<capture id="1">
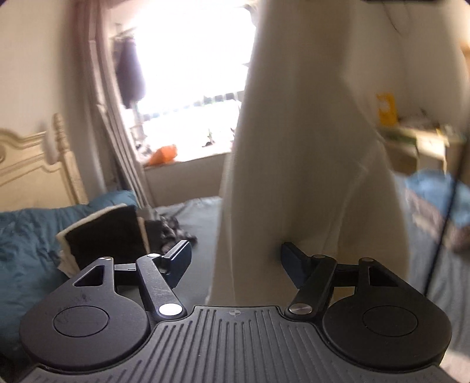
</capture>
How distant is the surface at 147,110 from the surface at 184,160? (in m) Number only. 0.97
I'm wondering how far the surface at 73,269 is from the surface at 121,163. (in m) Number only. 1.19
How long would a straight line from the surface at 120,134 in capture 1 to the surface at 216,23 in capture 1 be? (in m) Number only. 1.56
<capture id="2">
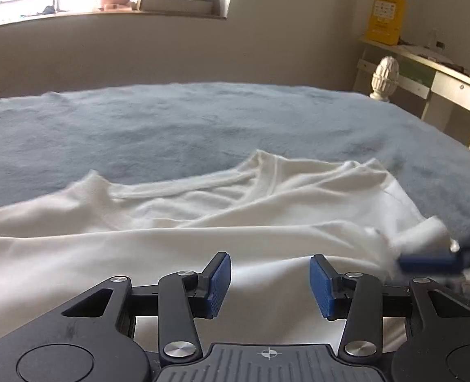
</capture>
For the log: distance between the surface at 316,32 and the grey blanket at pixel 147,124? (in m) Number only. 1.14
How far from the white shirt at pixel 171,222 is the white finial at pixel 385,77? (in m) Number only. 0.82
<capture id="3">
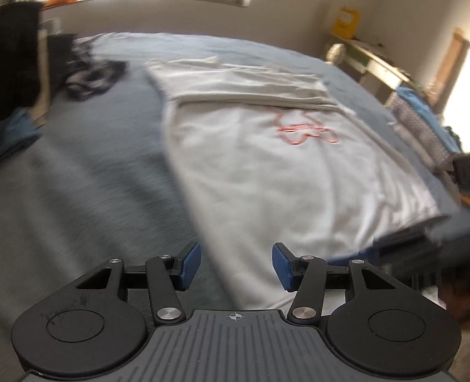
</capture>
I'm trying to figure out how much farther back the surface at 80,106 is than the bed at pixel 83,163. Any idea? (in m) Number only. 0.07
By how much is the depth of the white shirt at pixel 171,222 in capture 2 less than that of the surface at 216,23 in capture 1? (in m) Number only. 1.61
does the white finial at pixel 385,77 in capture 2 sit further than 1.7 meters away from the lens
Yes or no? No
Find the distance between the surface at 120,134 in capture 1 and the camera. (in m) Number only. 1.53
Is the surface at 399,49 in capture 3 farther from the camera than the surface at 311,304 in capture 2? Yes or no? Yes
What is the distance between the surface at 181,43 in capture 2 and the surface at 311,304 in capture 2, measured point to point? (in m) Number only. 1.16
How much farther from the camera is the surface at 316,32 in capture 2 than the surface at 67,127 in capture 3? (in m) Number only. 0.96
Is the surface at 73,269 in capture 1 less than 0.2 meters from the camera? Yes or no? No
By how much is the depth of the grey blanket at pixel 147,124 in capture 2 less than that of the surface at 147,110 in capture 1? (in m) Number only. 1.82
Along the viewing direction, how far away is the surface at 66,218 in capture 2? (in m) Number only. 0.21
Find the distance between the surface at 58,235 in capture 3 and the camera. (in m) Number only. 0.17
